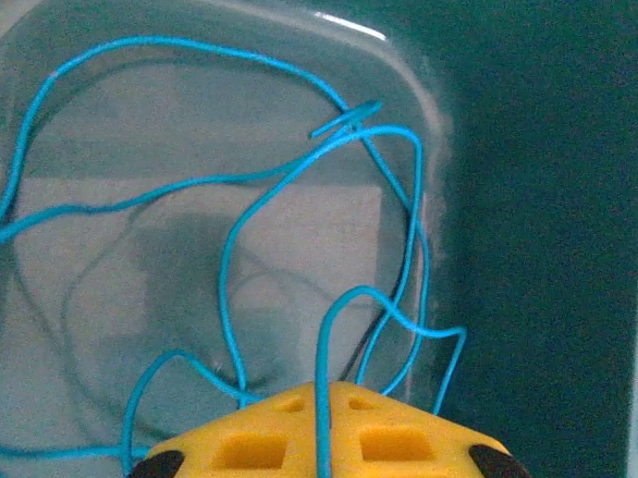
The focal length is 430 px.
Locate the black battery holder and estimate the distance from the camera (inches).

This image doesn't seem to have a black battery holder in it.

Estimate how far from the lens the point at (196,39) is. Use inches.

Roughly 4.7 inches from the viewpoint.

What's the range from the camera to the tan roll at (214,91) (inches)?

The camera can't see the tan roll from here.

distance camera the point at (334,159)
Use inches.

Depth: 5.2 inches.

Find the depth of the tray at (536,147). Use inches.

I'd estimate 4.4 inches.

